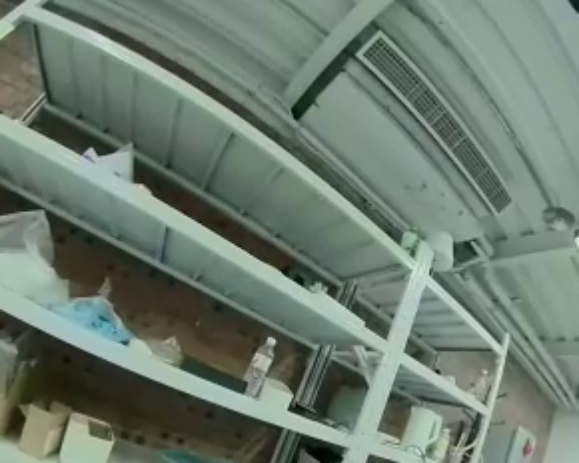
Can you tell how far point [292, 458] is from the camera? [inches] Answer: The camera is 51.2 inches from point [292, 458].
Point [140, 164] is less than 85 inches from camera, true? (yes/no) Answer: Yes
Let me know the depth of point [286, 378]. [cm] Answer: The depth is 150.9 centimeters.
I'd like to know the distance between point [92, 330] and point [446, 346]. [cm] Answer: About 207.0 centimeters.
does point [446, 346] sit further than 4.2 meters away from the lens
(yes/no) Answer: No
